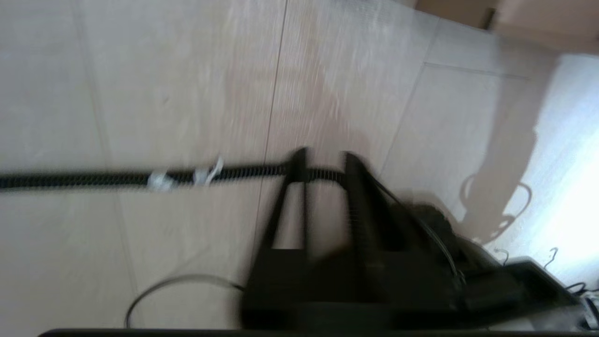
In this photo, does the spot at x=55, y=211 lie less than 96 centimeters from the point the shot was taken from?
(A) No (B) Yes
(B) Yes
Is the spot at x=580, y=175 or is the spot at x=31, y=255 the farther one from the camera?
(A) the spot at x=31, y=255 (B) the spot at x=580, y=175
(B) the spot at x=580, y=175
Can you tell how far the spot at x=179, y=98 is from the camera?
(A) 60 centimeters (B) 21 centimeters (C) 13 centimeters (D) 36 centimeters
(D) 36 centimeters
